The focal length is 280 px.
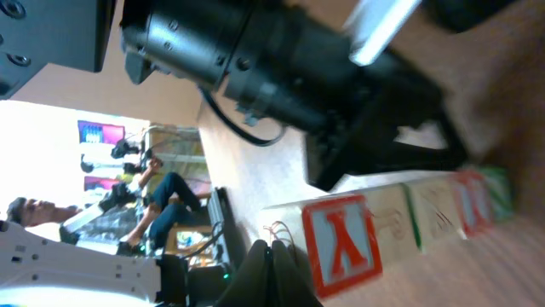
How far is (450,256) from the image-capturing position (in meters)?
0.19

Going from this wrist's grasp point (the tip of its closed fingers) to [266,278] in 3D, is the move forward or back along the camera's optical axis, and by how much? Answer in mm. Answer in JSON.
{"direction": "back", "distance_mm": 25}

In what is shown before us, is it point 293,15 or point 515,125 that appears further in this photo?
point 515,125

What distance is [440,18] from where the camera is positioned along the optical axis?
115mm

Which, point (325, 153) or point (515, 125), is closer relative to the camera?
point (325, 153)

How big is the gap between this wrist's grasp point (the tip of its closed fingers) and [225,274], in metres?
0.40

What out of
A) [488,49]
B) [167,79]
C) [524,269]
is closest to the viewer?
[524,269]

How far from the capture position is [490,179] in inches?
6.23

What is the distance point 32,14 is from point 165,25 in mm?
45

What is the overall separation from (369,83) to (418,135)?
12.0 centimetres

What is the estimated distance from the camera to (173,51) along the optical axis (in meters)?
0.12

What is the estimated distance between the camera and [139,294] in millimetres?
339

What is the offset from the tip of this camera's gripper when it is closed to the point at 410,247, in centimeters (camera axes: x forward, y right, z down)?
(2.2, 6.0, 0.6)

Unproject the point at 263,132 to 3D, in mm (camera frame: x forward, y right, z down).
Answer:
(452, -11, -33)

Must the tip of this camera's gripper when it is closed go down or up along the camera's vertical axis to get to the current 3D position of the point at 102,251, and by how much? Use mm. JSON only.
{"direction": "down", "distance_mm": 83}

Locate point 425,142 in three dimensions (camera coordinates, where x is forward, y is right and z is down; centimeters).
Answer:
(21.0, 11.9, -0.8)

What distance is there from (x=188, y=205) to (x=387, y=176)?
69.09 inches

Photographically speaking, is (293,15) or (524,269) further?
(524,269)

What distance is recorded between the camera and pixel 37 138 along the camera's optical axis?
2059 millimetres

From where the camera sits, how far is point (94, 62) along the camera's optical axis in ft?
0.36

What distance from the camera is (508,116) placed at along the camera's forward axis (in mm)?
165

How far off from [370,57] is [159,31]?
93 mm

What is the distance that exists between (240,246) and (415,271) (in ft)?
1.11

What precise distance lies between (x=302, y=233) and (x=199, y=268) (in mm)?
414

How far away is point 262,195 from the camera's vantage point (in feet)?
1.44

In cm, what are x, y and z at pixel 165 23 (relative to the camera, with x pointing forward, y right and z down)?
(11.9, -4.5, -5.6)

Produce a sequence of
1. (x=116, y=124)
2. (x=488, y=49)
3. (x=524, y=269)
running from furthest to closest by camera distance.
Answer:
(x=116, y=124)
(x=488, y=49)
(x=524, y=269)
